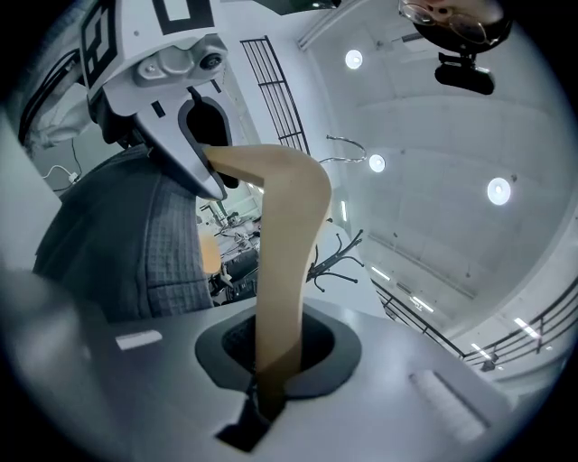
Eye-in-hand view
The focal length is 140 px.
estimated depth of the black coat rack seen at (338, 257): 87.2 cm
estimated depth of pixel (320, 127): 392.0 cm
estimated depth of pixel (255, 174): 10.2 cm
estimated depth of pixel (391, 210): 433.5 cm
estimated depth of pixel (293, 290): 7.6 cm
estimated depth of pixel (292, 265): 8.0 cm
